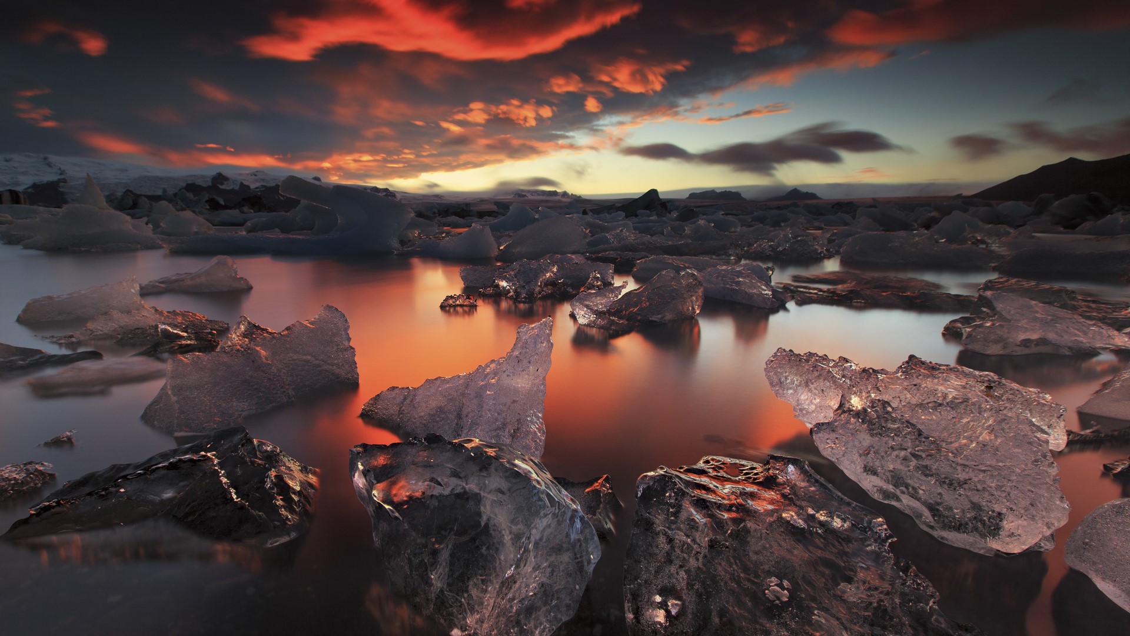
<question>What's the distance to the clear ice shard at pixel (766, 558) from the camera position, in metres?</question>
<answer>About 1.200 metres from the camera.</answer>
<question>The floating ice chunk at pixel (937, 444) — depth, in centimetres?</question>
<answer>149.8 centimetres from the camera.</answer>
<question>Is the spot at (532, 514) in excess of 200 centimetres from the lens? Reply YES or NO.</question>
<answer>NO</answer>
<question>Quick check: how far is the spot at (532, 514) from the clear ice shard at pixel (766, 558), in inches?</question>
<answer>Estimated: 18.3 inches.</answer>
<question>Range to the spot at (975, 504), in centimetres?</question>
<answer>137.3 centimetres, roughly.</answer>
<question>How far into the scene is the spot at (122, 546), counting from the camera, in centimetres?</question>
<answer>The spot at (122, 546) sits about 132.1 centimetres away.</answer>
